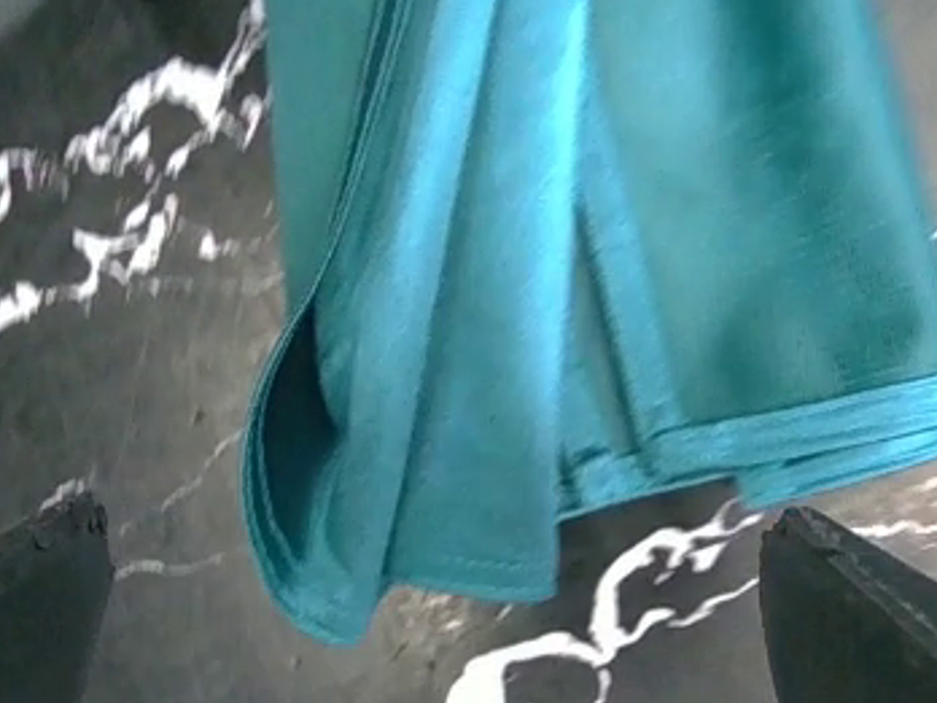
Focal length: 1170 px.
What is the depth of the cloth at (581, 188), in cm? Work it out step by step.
Real size ≈ 11.6 cm
Endpoints: (278, 188), (922, 188)
Size in pixels = 922 - 278 = 644 px
Depth = focal length · real size / size in pixels = 1170 · 11.6 / 644 = 21.1 cm
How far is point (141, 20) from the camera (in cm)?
23.2
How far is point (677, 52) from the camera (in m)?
0.216
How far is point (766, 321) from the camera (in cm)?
21.5
